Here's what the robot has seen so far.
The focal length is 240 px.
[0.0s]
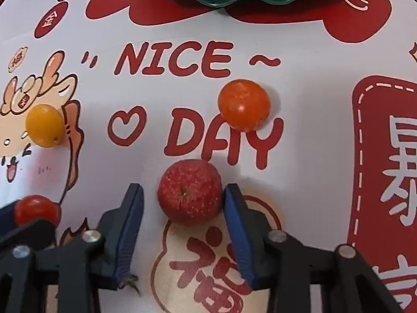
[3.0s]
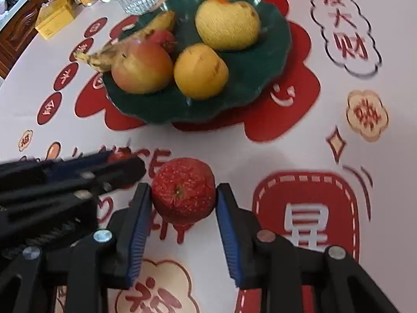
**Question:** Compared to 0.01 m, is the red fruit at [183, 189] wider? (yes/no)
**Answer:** Yes.

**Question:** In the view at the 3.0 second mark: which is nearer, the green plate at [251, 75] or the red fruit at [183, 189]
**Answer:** The red fruit.

